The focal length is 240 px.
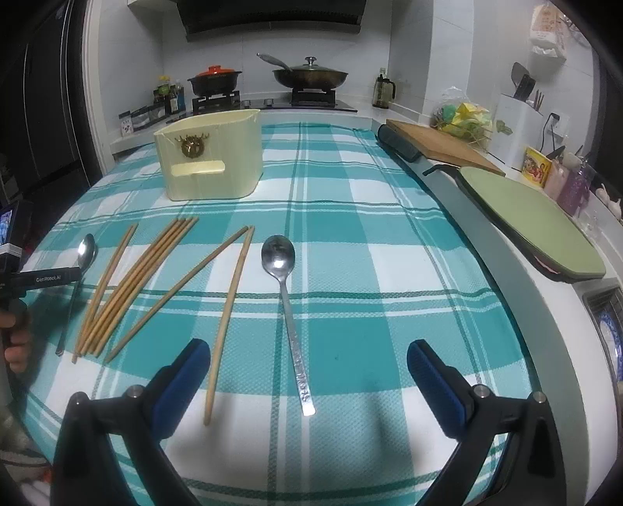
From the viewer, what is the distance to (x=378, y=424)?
141mm

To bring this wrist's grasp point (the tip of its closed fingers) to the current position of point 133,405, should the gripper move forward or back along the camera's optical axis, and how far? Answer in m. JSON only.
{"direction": "back", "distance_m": 0.075}

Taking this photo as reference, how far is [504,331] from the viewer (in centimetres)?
18.8

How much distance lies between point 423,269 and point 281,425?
217mm

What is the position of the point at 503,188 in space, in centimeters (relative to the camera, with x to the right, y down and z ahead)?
(33.7, -13.8, 29.1)

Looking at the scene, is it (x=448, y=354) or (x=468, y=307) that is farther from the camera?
(x=468, y=307)

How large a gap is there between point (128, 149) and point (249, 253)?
2.872 feet

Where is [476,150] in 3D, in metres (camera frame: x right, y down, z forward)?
(0.552, -0.388, 0.566)

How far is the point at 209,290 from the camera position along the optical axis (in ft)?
0.739

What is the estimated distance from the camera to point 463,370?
0.541 feet

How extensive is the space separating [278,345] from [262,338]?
0.052ft

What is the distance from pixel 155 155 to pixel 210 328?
0.656m

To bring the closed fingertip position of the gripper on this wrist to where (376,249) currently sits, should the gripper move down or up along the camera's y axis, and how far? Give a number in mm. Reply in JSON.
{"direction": "up", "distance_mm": 60}

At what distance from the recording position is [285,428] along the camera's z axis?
0.457 ft

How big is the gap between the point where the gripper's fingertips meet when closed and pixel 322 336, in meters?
0.070

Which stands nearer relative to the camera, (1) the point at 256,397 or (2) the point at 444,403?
(2) the point at 444,403

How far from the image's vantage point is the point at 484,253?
24.6 cm

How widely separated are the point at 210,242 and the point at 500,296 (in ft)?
1.189

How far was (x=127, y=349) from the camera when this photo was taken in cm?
16.9

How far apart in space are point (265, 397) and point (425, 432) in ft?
0.406

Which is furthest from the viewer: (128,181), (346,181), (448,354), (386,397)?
(128,181)

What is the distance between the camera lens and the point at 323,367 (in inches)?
6.93

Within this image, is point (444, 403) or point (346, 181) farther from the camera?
point (346, 181)

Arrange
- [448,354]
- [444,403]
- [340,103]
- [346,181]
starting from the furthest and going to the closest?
1. [340,103]
2. [346,181]
3. [448,354]
4. [444,403]

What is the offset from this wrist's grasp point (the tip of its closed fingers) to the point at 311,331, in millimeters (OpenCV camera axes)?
(2, 16, 70)

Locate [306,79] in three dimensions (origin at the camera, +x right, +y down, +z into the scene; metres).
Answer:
(-0.003, -0.726, 0.706)

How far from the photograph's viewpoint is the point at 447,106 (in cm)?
57.7
